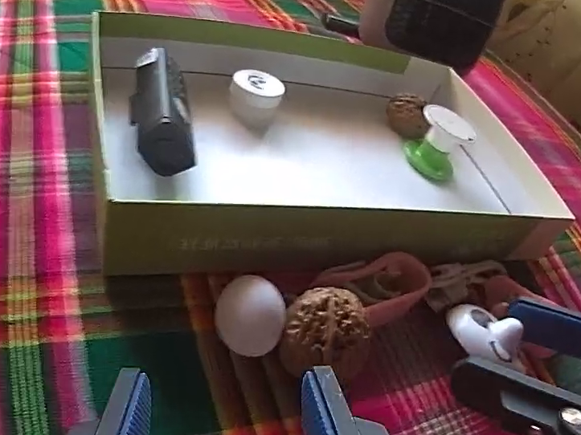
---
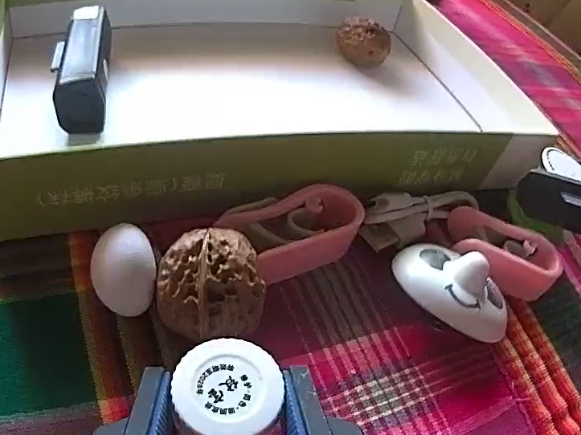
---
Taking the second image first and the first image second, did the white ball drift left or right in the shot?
right
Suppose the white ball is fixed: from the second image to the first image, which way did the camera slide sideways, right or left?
left
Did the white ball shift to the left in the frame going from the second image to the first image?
no
